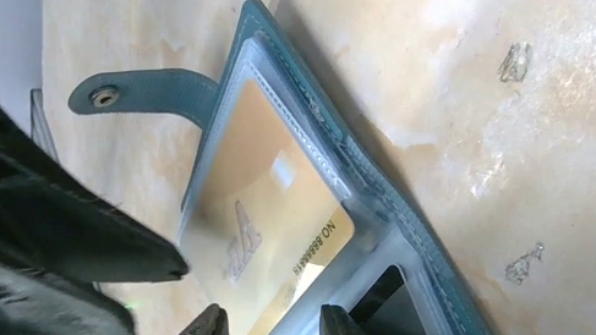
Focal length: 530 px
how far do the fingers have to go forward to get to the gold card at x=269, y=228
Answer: Approximately 2.4 centimetres.
